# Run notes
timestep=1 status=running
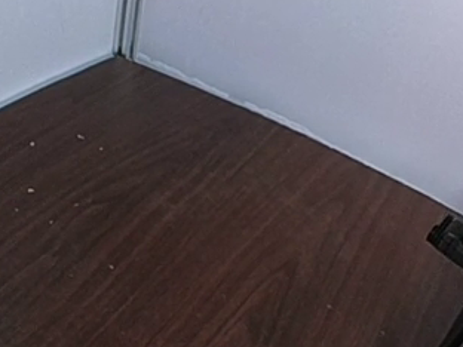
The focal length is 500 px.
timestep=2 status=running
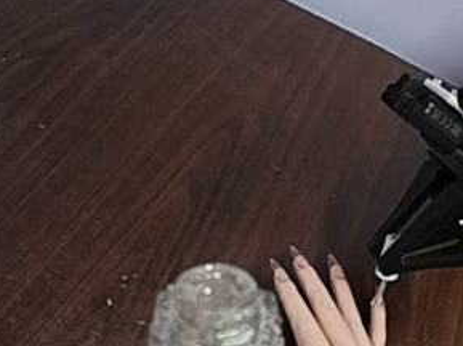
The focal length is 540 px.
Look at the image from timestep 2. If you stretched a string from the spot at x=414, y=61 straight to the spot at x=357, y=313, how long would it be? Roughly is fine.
I'd say 17 inches.
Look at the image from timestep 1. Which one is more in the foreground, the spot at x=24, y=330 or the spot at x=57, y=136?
Going with the spot at x=24, y=330.
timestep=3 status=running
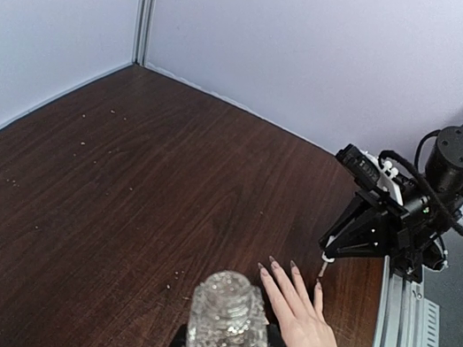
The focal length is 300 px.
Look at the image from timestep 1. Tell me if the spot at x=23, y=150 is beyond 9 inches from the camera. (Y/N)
Y
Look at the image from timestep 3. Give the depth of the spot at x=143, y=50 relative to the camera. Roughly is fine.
The camera is 30 inches from the spot at x=143, y=50.
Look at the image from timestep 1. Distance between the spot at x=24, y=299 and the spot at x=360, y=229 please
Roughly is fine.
They're about 14 inches apart.
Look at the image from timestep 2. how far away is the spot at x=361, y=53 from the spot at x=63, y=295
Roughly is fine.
Roughly 17 inches.
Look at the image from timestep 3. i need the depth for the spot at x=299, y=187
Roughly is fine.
It's about 21 inches away.
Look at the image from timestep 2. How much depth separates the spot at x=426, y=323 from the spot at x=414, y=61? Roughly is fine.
11 inches behind.
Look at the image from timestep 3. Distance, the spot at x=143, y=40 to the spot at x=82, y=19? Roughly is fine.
Roughly 9 inches in a straight line.
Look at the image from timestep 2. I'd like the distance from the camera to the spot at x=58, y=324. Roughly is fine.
13 inches from the camera.
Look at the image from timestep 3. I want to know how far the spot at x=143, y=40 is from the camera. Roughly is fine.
Around 29 inches.
